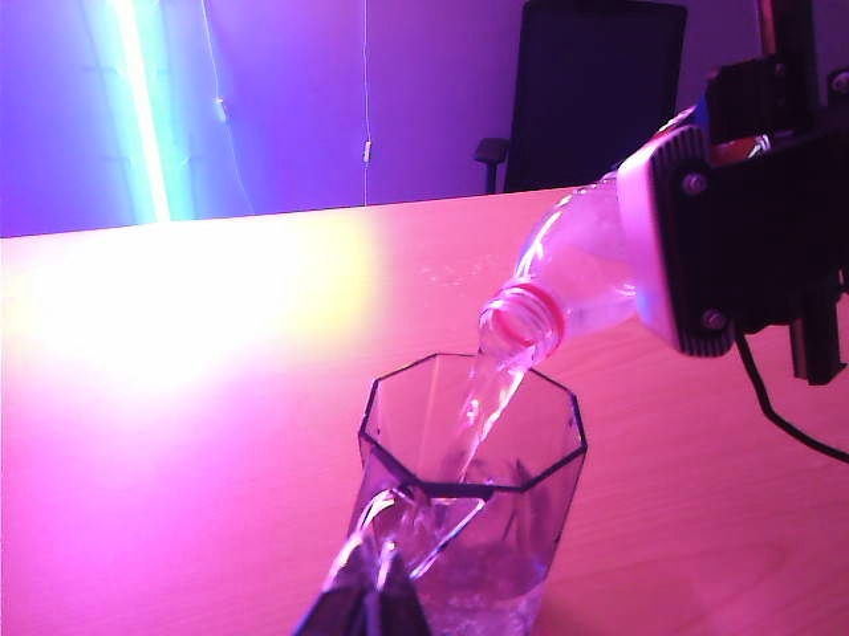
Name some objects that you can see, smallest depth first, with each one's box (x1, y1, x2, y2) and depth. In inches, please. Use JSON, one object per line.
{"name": "clear octagonal glass", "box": [352, 354, 588, 636], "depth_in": 7.4}
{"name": "neon light tube", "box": [113, 0, 171, 221], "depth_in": 59.6}
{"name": "black office chair", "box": [474, 0, 686, 193], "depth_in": 65.9}

